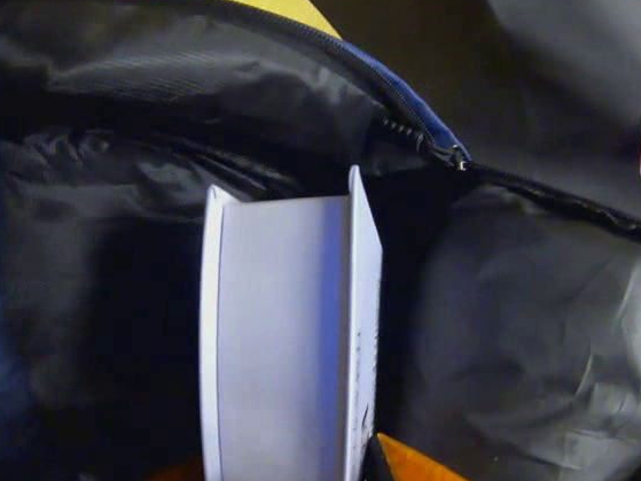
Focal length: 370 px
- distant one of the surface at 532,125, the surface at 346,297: surface at 532,125
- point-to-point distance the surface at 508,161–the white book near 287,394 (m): 0.58
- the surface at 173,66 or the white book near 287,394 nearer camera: white book near 287,394
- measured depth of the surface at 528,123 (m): 0.42
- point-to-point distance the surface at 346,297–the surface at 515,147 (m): 0.53
